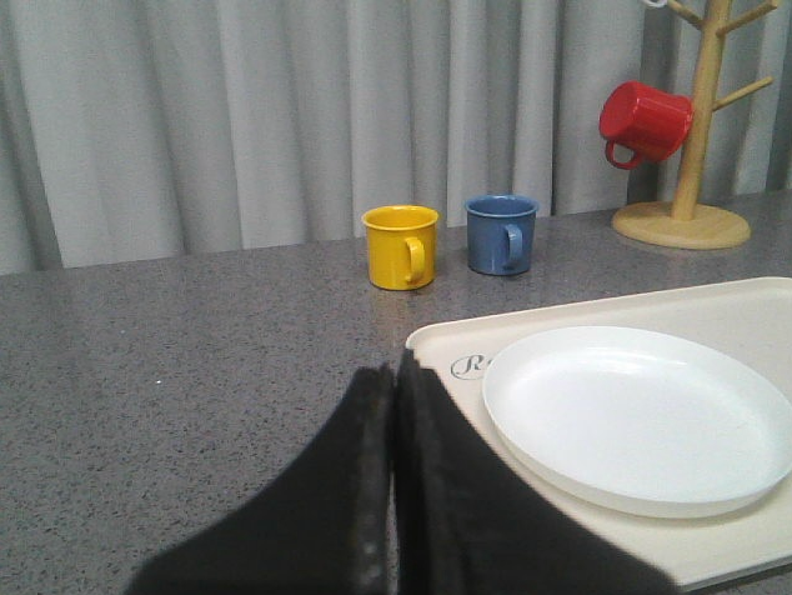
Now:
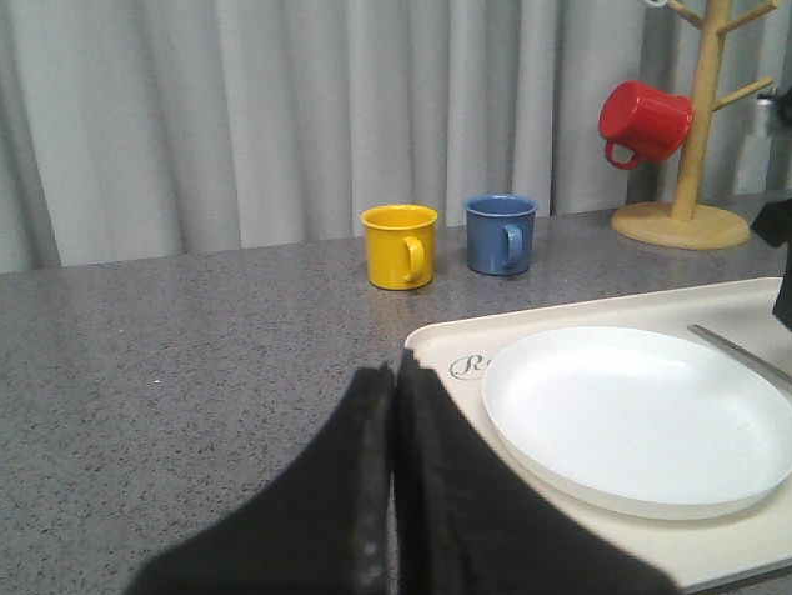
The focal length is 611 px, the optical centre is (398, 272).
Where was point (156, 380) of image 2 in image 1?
[158, 381]
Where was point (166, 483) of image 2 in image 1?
[169, 482]
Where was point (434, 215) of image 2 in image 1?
[434, 216]
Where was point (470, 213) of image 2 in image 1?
[470, 213]
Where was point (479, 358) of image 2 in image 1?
[479, 357]
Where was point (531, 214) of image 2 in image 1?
[532, 214]
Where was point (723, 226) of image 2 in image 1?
[724, 226]
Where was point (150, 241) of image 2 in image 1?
[152, 242]
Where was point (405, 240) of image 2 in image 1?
[406, 240]
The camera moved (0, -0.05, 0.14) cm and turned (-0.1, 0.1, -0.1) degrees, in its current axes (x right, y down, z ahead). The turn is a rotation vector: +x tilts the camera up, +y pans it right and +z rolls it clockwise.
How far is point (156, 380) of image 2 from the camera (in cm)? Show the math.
Match in image 1: (158, 381)
Lens distortion: small
Corrected for the turn = (158, 381) rotated by (0.1, -0.1, 0.1) degrees = (157, 380)
Shift in x = 157 − 156 = 1 px, too small to triangulate
Estimated depth ≈ 47.2 cm
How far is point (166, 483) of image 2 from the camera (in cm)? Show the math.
Match in image 1: (169, 482)
Lens distortion: small
Corrected for the turn = (169, 482) rotated by (0.1, -0.1, 0.1) degrees = (168, 481)
Shift in x = 168 − 166 = 2 px, too small to triangulate
Estimated depth ≈ 36.4 cm
